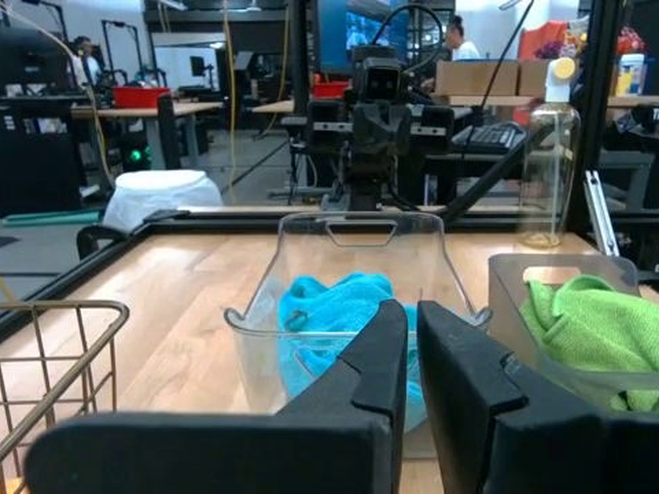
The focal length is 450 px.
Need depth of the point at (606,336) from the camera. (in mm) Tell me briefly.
Close to 298 millimeters.

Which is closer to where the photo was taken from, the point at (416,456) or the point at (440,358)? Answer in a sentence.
The point at (440,358) is closer to the camera.

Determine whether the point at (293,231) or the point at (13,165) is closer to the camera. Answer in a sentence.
The point at (293,231) is nearer.

